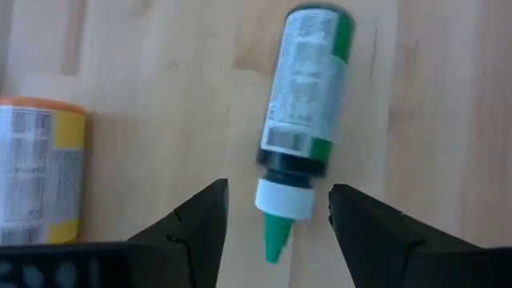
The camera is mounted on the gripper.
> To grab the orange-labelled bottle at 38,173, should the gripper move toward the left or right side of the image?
left
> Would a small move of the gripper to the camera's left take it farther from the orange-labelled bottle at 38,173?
no
